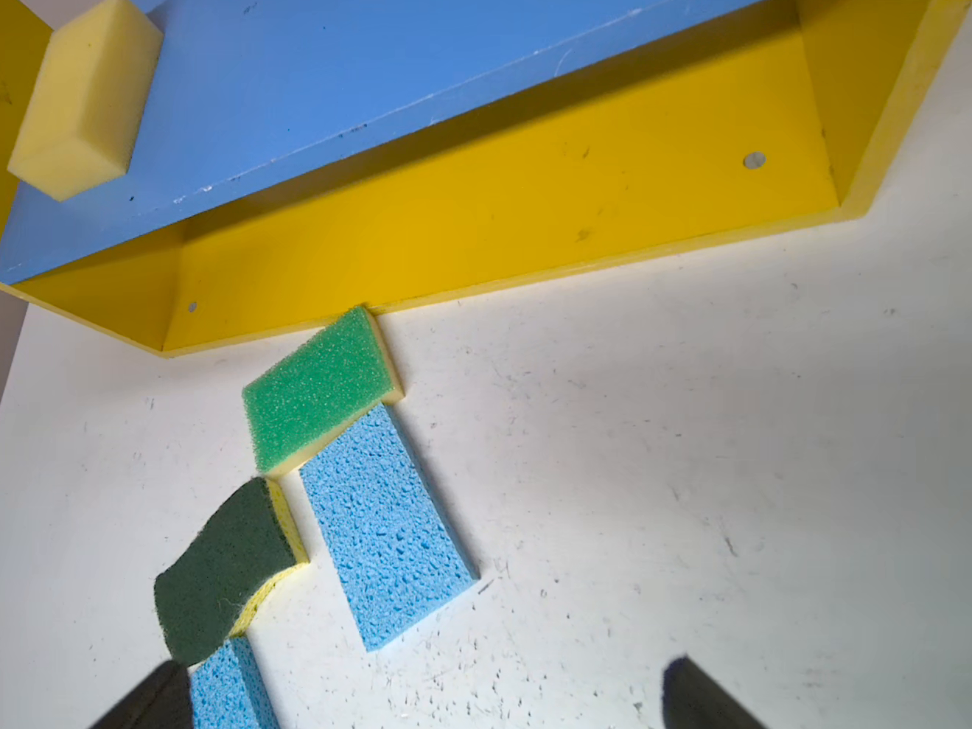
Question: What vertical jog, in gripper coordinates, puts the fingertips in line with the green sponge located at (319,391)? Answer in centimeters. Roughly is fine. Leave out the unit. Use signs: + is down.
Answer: 6

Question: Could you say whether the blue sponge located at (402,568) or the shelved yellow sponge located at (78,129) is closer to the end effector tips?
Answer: blue sponge

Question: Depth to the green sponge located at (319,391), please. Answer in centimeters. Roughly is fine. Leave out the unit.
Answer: 34

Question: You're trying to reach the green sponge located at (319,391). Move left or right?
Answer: left

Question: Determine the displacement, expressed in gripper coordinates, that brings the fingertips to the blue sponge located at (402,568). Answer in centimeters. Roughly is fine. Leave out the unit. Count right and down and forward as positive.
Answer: -1, 12, 15

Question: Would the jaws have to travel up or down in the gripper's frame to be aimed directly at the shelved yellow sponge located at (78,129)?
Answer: up

